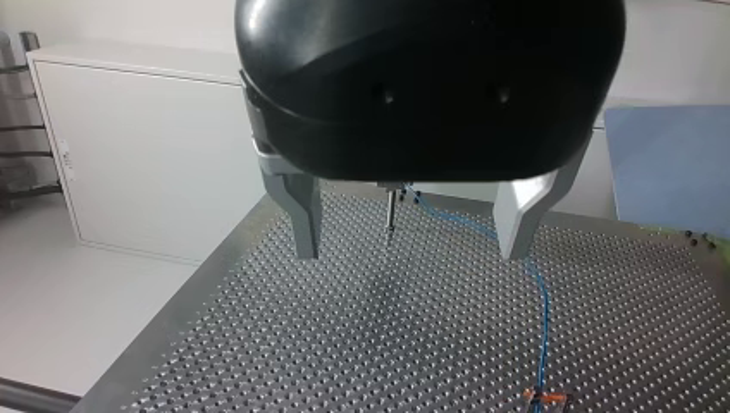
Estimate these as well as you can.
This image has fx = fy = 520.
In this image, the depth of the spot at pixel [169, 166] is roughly 67.3 inches.
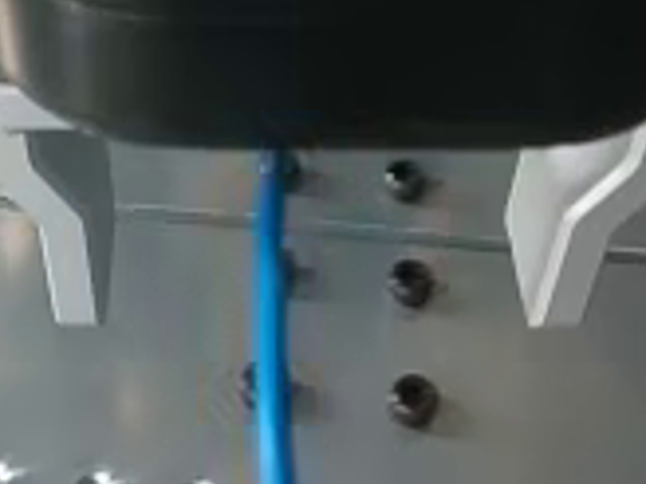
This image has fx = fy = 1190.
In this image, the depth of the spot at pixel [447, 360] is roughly 10.1 inches.
